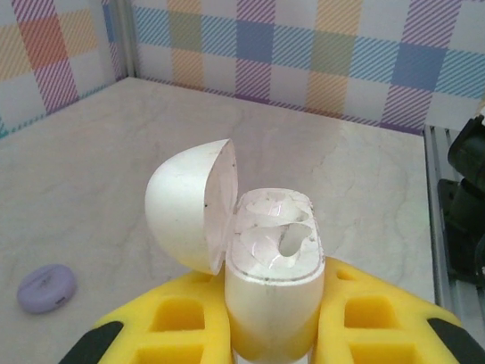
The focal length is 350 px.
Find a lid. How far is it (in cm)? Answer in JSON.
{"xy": [191, 194], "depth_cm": 6.4}
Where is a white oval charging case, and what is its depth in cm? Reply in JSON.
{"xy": [267, 239], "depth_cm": 7.0}
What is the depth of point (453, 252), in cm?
42.8
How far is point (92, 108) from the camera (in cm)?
71.6
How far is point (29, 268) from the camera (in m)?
0.380
